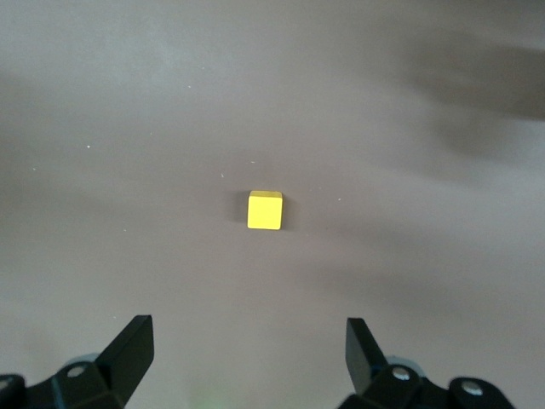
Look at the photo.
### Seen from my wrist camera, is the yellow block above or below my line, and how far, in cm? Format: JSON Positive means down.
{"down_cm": -2.5}

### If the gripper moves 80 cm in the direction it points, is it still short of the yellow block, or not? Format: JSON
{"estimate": false}

